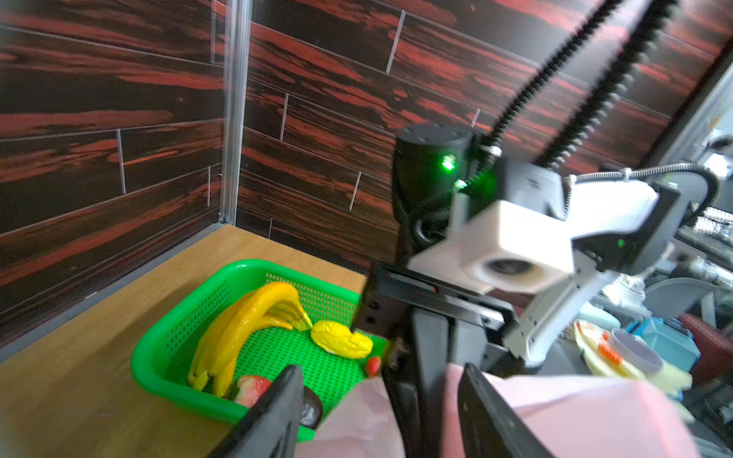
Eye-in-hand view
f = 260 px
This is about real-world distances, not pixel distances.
line length the spot at 129,106 to the spot at 205,417 - 47.2 cm
the spot at 498,60 observed depth - 54.9 cm
the spot at 498,60 to the spot at 159,282 straight line - 82.2 cm
the spot at 274,209 range from camera - 76.4 cm
the spot at 380,15 distance from viewpoint - 54.8 cm
